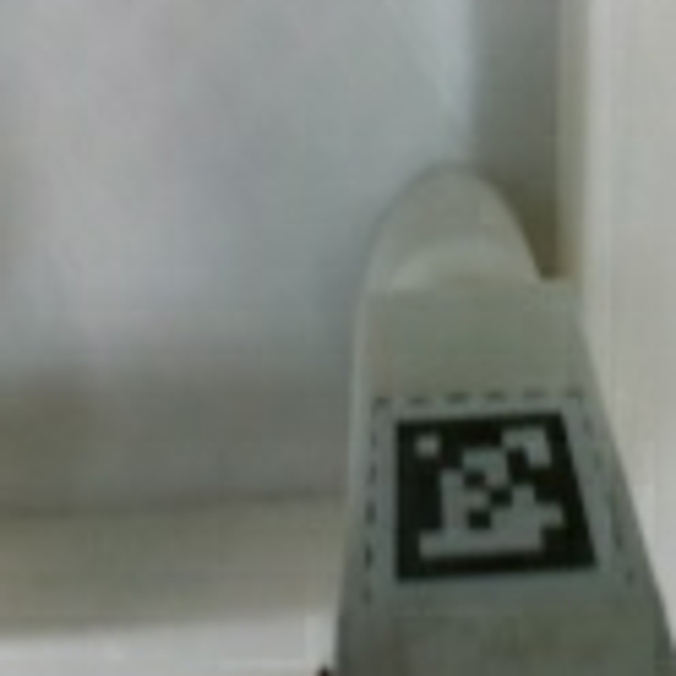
d_depth(the point at column 62, row 504, the point at column 111, row 624) - 2 cm.
depth of the point at column 177, row 204 - 16 cm.
distance from camera to the slab @ column 155, row 84 - 16 cm.
sensor-to-point at column 215, row 378 distance - 17 cm.
the point at column 280, row 536 depth - 16 cm.
